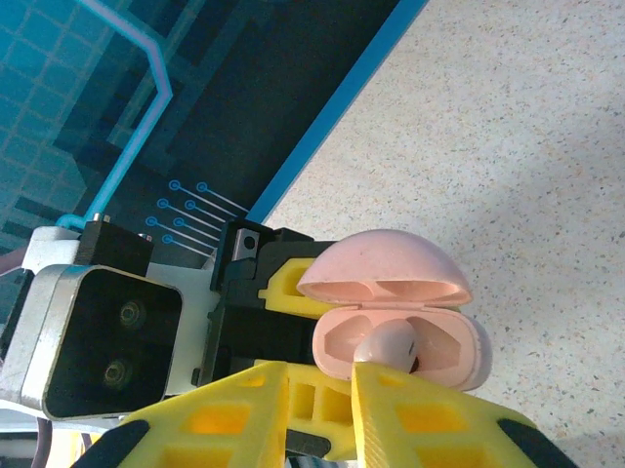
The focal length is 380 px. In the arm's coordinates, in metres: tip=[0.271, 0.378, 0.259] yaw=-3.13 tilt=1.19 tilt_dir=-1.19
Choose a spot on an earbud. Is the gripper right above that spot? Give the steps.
Earbud: at (392, 345)
Spot straight below the gripper: (577, 445)
Offset right in the picture: about 0.015 m (measured parallel to the ground, though from here the point appears left of the landing spot)
Offset up in the picture: about 0.007 m
Picture right, in the arm's axes = (cos(yaw), sin(yaw)) = (cos(-3.13), sin(-3.13)) = (-1.000, -0.012)
Picture up, in the arm's axes = (-sin(yaw), cos(yaw)) = (0.012, -1.000)
Move = offset right * picture right + offset up * picture up = 0.015 * (-1.000, -0.012) + 0.007 * (0.012, -1.000) = (-0.015, -0.007) m
Goal = tip + move = (0.271, 0.378) + (-0.015, -0.007) = (0.256, 0.371) m
Length of the move = sqrt((-0.015)^2 + (-0.007)^2) = 0.017 m
Lined up (within 0.02 m)? 0.017 < 0.02, so yes
